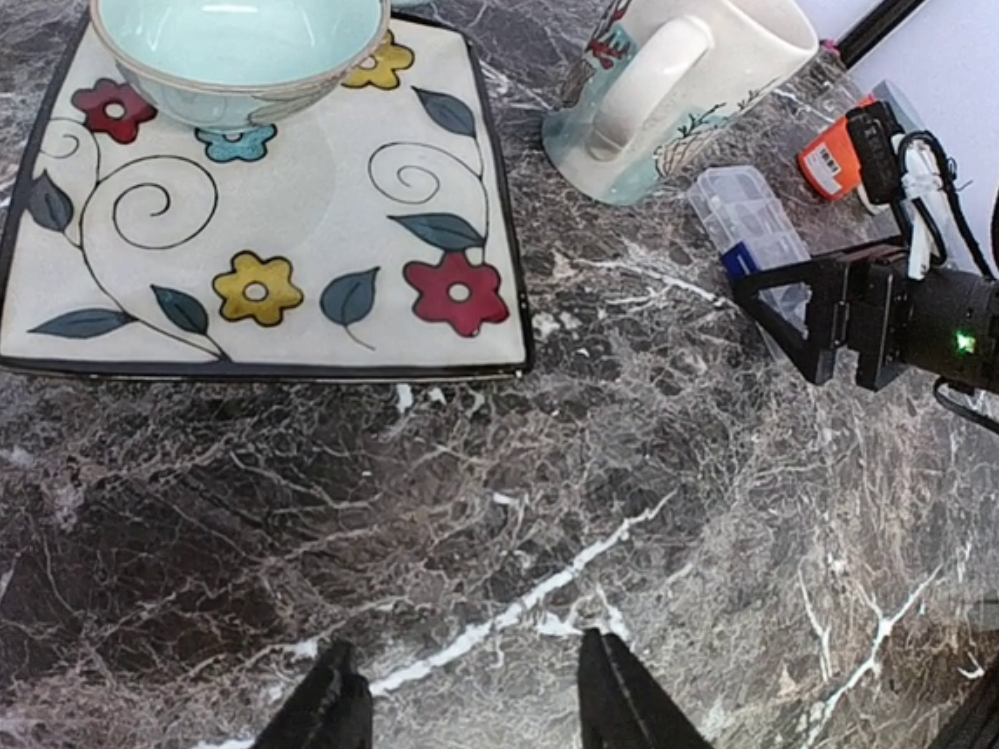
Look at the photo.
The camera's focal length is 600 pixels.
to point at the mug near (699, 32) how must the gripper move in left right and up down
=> Right by 3.5 inches, up by 4.6 inches.
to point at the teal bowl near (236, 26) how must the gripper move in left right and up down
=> Left by 4.1 inches, up by 4.9 inches.
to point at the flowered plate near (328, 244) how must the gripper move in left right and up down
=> Left by 2.3 inches, up by 1.2 inches.
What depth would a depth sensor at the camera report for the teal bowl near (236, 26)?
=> 9.0 inches.
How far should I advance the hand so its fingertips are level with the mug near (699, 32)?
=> 6.5 inches.
